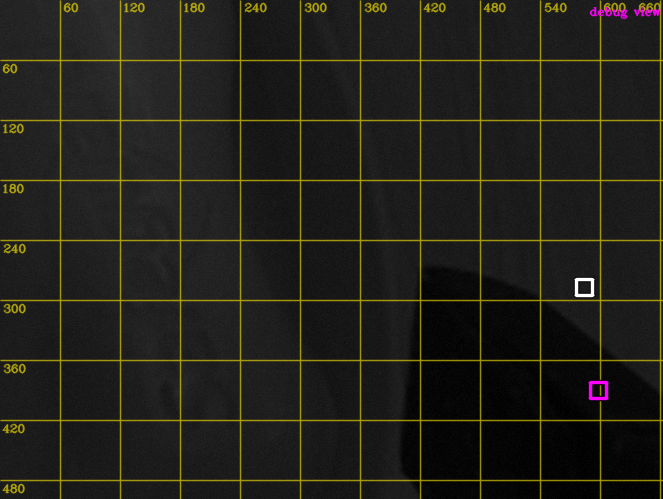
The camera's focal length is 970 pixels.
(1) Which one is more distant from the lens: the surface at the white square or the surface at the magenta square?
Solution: The surface at the white square
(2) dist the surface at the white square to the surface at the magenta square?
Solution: 5.2 inches
